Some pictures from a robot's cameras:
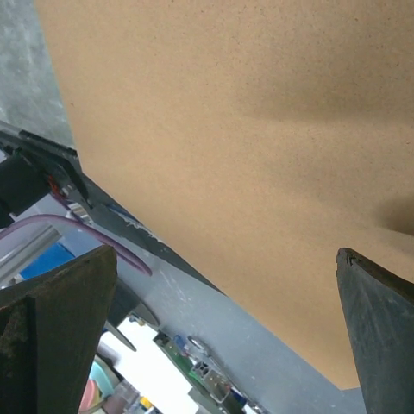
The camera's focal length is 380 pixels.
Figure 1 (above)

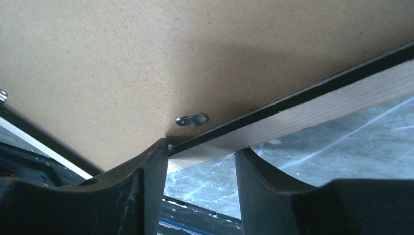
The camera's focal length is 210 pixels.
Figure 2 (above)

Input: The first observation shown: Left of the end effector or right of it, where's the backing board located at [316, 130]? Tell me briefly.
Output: The answer is right.
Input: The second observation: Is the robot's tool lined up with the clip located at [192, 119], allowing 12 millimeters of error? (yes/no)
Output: No
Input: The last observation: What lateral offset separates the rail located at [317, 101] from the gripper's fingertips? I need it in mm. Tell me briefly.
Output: Just about 53 millimeters to the right.
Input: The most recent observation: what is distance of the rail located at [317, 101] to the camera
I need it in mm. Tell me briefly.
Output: About 93 millimeters.
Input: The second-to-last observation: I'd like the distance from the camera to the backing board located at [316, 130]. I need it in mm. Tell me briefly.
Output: I'd estimate 146 millimeters.
